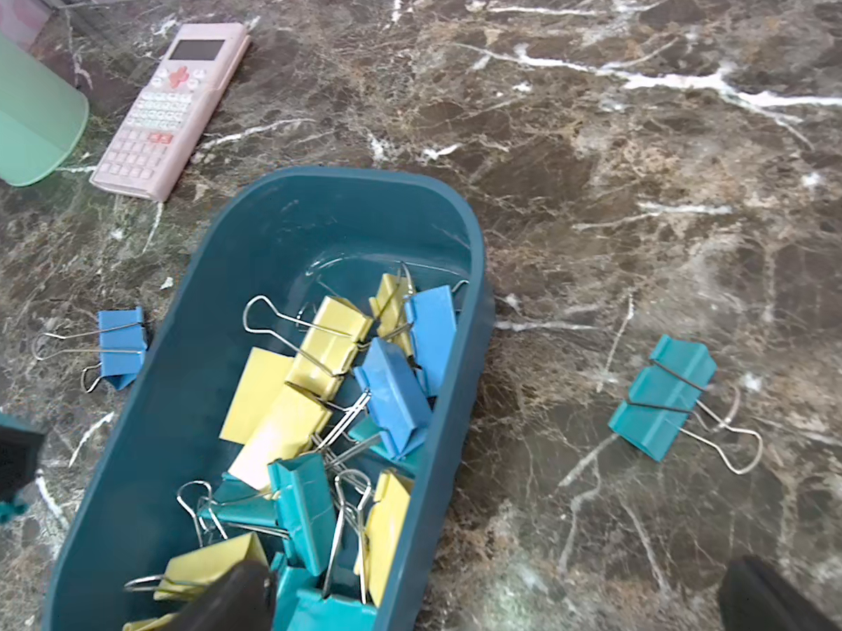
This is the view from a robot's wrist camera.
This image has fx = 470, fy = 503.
Q1. If a gripper meant to grasp the rightmost of the pink calculator located at <142, 162> or the teal binder clip located at <306, 515> in the image slipped onto the other one, which did it end up grasping?
A1. The pink calculator

Q2. Suppose a coordinate system puts the blue clip located at <399, 407> at a lower x than the pink calculator located at <142, 162>. Toward which image side, left or right, does x increase?
A2. Left

Q3. Putting the blue clip located at <399, 407> and the yellow clip located at <268, 366> in a lunchbox without changing their sideways order in the image, on which side does the blue clip located at <399, 407> end up: left or right?
A3. Right

Q4. If someone said the teal binder clip located at <306, 515> is farther from the camera than the pink calculator located at <142, 162>, would they be wrong or right?
A4. Wrong

